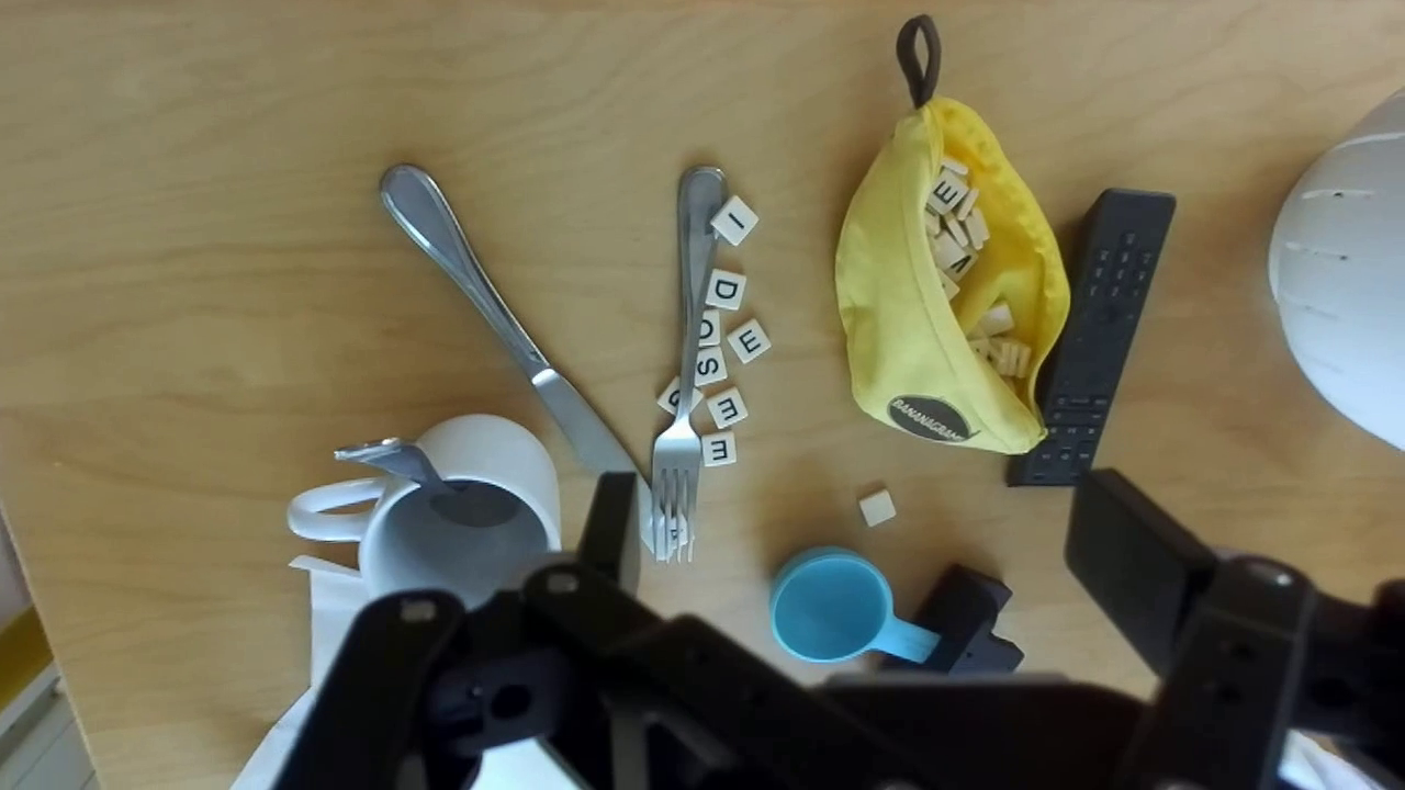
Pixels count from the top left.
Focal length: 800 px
Would the yellow cloth @ x=929, y=387 go between two walls 12 inches apart?
yes

